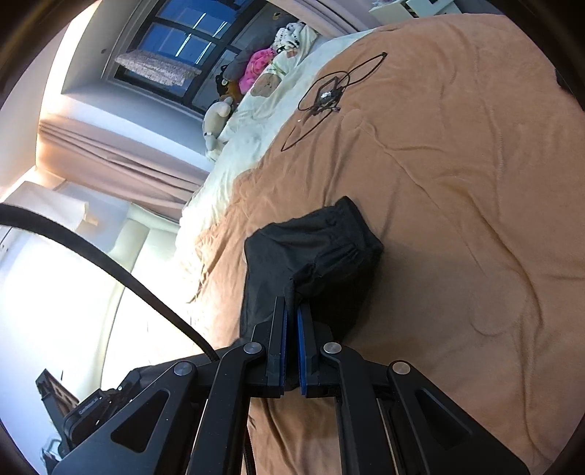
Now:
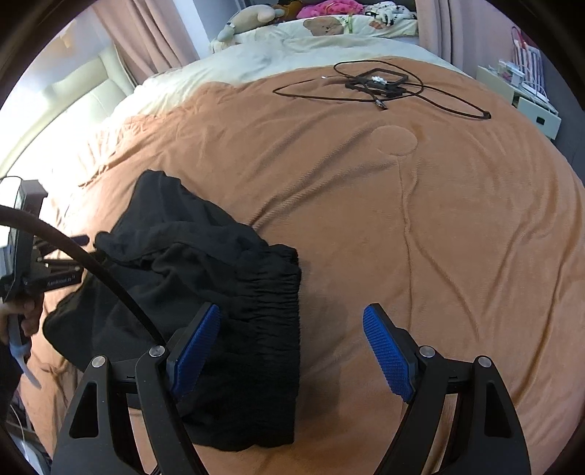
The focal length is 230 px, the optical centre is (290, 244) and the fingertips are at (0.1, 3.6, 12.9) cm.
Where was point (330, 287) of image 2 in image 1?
[371, 196]
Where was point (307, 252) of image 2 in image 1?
[352, 195]
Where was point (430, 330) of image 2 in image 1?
[424, 173]
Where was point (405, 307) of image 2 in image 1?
[405, 176]
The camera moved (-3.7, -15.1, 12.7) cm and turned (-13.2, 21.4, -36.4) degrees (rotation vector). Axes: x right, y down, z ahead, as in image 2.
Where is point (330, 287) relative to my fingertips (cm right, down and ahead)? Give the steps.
In image 1: (371, 196)
Lens distortion: small
Without the rotation = (371, 196) rotated by (13.2, -21.4, 36.4) degrees = (317, 178)
Shift in y = 178 − 287 = -109 px
Pixels from centre = 178 − 244 = -66 px
Depth = (focal length × move down − pixels from centre × move ahead) / shift = (230 × (-15.1) − (-66) × 12.7) / (-109) = (-3473 − (-838.2)) / (-109) = -2634.8 / (-109) = 24.2 cm
Right of the camera = (x − centre x) × depth / focal length = (330 − 290) × 24.2 / 230 = 4.2 cm
Down from the camera = (y − centre y) × depth / focal length = (287 − 244) × 24.2 / 230 = 4.5 cm
Offset = (right, down, depth) − fingertips = (4.2, 4.5, 24.2) − (0.1, 3.6, 12.9) = (4.1, 0.9, 11.3) cm
If I closed now, would that point be between the fingertips? no
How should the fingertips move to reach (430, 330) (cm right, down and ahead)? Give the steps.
In image 1: (424, 173)
Lens distortion: too large to triangulate
Depth by eye ≈ 19.0 cm
Right of the camera ≈ 14.3 cm
Down from the camera ≈ 8.8 cm
Offset = (right, down, depth) − fingertips = (14.3, 8.8, 19.0) − (0.1, 3.6, 12.9) = (14.2, 5.2, 6.1) cm
If I closed now, would that point be between the fingertips? no
